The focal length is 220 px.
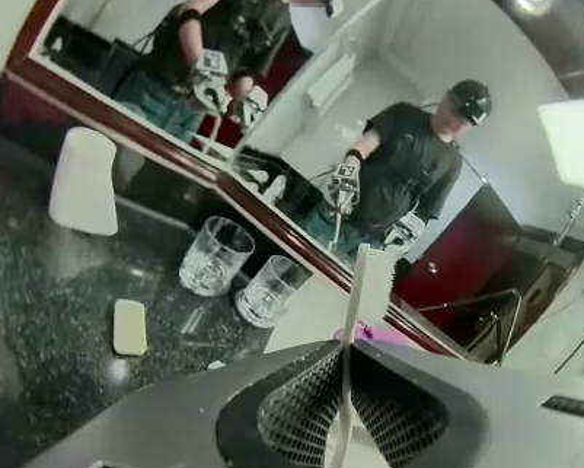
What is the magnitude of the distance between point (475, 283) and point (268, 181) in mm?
2059

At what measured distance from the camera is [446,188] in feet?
2.723

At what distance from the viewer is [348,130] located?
5.433 feet

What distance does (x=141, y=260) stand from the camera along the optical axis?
289 mm

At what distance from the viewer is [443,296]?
1.627 metres

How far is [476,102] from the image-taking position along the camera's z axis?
22.70 inches

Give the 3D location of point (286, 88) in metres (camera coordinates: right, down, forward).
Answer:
(-0.019, -0.240, 0.328)

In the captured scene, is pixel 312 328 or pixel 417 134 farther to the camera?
pixel 417 134

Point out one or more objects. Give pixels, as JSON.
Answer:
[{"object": "white toothbrush", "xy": [358, 312]}]

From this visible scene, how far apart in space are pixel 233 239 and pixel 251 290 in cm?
8.1

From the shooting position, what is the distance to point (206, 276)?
12.14 inches

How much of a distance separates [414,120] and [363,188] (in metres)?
0.404

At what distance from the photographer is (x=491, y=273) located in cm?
150.8

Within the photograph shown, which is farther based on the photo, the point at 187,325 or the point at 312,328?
the point at 312,328

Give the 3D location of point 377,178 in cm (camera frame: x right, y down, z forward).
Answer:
(37.1, -24.7, 89.3)

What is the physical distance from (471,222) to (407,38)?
159.6 centimetres

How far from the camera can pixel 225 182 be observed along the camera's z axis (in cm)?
37.9

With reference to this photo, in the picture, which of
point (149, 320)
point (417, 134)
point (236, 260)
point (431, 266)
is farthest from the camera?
point (431, 266)
